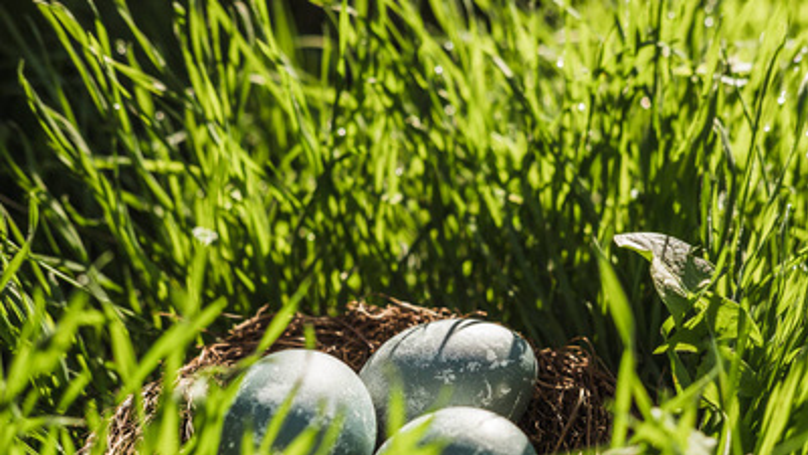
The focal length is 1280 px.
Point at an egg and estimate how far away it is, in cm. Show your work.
Location: (451, 371)
Edge pixels: (360, 377), (536, 365)
Span in the image = √((536 − 360)² + (377 − 365)²) = 176 px
Physical span ≈ 5.5 cm
Depth = focal length × physical span ÷ span in the image = 1280 × 5.5 ÷ 176 = 40.0 cm
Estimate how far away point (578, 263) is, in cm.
46.1
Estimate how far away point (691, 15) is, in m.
0.481
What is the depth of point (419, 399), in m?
0.398
